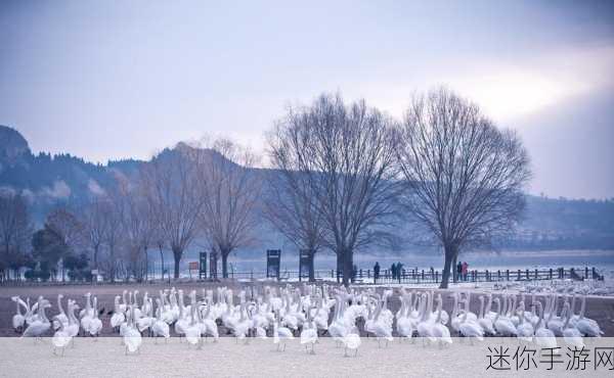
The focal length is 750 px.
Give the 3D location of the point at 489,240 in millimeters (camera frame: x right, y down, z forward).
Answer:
(12424, 3515, 51156)

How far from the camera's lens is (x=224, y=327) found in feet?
84.1

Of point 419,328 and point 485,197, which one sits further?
point 485,197

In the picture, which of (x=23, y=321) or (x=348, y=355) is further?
(x=23, y=321)

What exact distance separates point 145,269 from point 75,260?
574 cm

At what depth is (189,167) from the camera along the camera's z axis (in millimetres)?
67312

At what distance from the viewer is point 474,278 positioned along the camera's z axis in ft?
196

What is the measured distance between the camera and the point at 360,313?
26406 millimetres

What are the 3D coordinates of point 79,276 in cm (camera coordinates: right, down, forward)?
(-1814, 697, 5994)

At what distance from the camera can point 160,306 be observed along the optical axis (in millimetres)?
24016

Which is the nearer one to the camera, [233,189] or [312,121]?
[312,121]

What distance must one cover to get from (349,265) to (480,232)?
9202 millimetres

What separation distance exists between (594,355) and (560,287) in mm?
26759

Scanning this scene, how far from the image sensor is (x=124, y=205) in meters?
77.6

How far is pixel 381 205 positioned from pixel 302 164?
6.51 metres

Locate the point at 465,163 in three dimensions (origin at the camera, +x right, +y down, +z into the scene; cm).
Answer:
(1058, -168, 5034)

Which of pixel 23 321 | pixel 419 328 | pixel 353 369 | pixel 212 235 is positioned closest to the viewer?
pixel 353 369

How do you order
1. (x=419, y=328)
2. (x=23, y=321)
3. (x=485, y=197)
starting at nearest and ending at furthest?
(x=419, y=328)
(x=23, y=321)
(x=485, y=197)

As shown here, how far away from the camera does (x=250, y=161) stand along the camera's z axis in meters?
67.7

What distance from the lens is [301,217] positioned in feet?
175

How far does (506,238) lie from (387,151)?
12.6 metres

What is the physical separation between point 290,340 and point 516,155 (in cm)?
3395

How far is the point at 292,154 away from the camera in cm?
5388
